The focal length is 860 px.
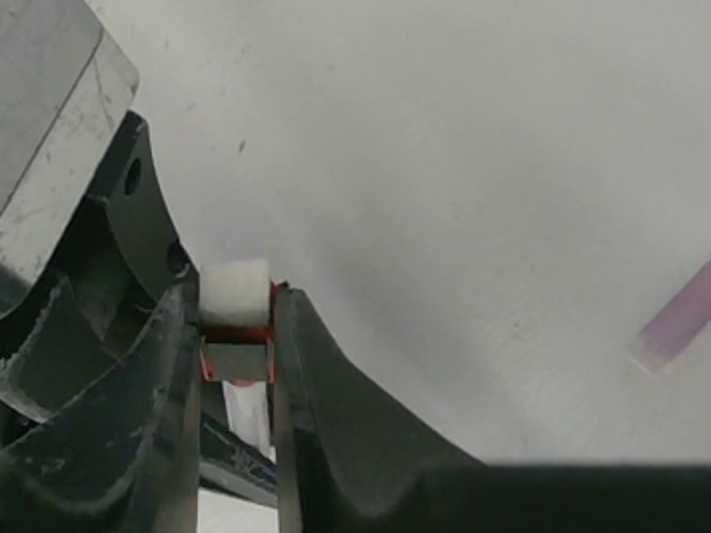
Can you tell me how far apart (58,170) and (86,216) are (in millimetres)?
59

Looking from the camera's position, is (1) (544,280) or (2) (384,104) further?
(2) (384,104)

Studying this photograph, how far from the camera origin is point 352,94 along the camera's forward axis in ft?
1.12

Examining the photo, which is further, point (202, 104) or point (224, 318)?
point (202, 104)

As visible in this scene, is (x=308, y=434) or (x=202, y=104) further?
(x=202, y=104)

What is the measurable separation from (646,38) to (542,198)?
0.07 m

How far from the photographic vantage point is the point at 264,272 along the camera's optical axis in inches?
5.43

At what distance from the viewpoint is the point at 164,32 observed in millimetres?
384

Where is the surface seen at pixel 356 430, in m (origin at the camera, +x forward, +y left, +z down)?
(0.086, 0.000, 0.016)

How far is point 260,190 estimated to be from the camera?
13.33 inches

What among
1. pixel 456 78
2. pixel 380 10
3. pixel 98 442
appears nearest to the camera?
pixel 98 442

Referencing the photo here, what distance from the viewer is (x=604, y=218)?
0.966ft

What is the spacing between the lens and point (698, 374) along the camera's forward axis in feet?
0.89

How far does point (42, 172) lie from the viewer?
97 mm

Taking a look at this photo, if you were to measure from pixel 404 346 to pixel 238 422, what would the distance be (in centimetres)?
9.6

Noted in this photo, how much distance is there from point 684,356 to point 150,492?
236mm

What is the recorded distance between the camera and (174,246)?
7.39 inches

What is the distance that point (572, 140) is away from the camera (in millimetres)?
307

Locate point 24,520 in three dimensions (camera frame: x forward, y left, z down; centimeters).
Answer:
(3.9, 1.5, 1.2)

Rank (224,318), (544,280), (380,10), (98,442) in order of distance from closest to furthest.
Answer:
(98,442)
(224,318)
(544,280)
(380,10)

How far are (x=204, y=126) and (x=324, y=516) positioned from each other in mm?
317

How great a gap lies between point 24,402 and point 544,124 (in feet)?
0.73

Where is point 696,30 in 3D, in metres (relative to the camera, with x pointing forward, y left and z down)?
(0.306, -0.116, -0.082)
